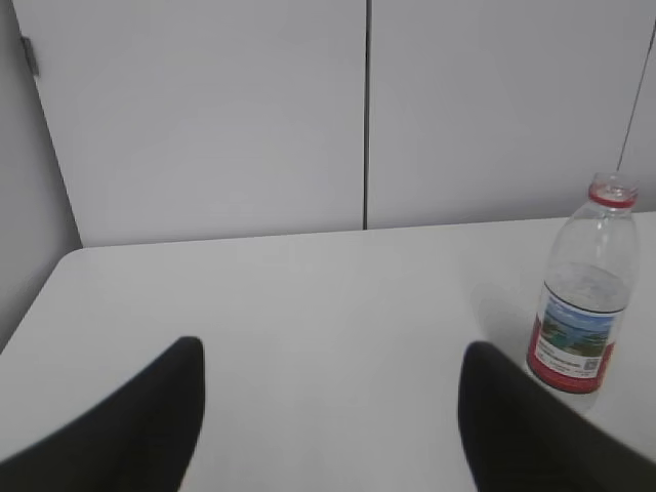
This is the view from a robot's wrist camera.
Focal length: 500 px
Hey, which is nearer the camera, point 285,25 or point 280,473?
Point 280,473
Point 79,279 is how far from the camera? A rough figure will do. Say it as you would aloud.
Six hundred forty-three millimetres
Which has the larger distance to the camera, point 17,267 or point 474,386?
Point 17,267
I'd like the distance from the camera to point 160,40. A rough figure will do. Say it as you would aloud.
Five hundred eighty-two millimetres
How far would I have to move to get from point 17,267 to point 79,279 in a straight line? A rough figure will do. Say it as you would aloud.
Seventy-one millimetres
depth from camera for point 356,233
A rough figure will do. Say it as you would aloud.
Seven hundred seventeen millimetres
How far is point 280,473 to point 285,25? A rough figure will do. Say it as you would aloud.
Four hundred sixty-seven millimetres
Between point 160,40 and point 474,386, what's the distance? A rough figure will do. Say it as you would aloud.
Five hundred seventy-eight millimetres
